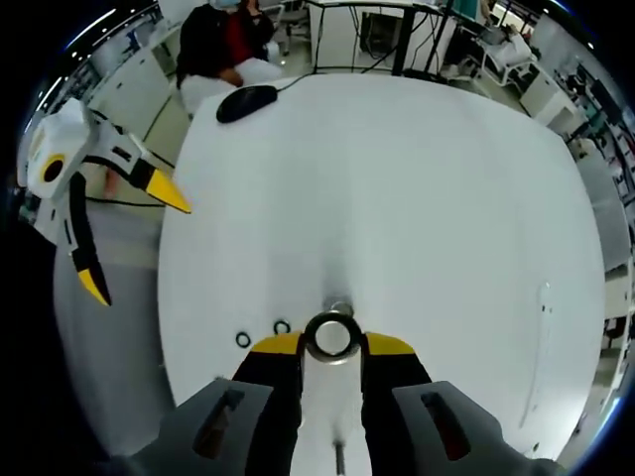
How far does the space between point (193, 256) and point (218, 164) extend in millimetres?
137

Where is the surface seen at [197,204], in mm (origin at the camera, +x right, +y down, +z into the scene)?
(-175, -52, 249)

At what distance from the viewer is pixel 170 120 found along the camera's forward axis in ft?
4.292

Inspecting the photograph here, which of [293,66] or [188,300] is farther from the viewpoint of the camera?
[293,66]

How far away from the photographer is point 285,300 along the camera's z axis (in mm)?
215

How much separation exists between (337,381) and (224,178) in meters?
0.290

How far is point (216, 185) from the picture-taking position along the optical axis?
0.255 m

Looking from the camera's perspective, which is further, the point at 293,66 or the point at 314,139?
the point at 293,66

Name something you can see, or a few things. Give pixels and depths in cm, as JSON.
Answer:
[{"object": "large washer", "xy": [333, 337], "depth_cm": 20.3}]

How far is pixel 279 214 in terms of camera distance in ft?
0.787

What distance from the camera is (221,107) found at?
265 mm

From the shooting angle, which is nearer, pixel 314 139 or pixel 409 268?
pixel 409 268

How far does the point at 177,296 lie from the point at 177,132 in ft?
5.846

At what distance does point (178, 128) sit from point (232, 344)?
1.914 metres

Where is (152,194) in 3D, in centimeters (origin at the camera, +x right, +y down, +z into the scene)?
(-14.4, -4.0, 12.8)

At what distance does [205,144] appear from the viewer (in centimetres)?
27.8

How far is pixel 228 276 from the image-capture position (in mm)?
223

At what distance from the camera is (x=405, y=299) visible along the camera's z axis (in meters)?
0.211
